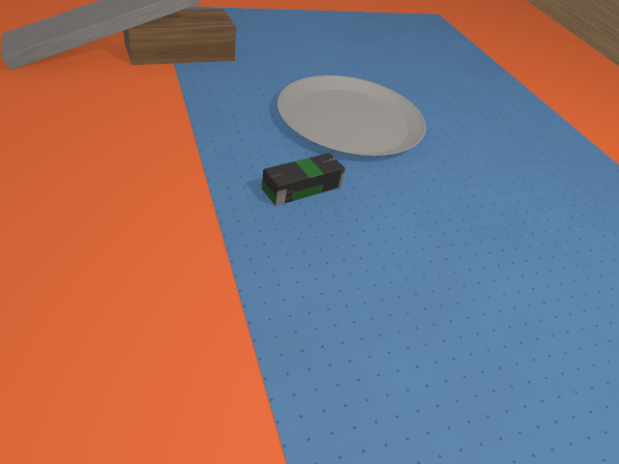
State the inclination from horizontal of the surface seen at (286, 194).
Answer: Approximately 90°
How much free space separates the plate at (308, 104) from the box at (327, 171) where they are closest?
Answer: Approximately 2 cm
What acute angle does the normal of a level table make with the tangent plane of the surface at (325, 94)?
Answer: Approximately 89°
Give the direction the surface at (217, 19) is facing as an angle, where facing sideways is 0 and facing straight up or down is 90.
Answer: Approximately 90°
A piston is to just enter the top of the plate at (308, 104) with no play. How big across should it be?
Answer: Approximately 14 cm
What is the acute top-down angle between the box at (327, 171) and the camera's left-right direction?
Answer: Approximately 32°
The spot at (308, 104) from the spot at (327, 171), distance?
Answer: Approximately 14 cm
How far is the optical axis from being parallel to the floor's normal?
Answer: Approximately 47°
